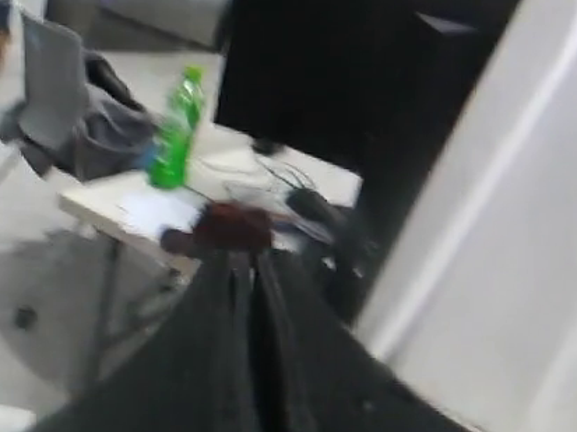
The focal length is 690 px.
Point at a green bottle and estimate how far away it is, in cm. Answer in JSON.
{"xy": [168, 172], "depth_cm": 120.3}
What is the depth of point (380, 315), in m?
0.739
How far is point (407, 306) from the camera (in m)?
0.720
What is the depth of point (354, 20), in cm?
95.7
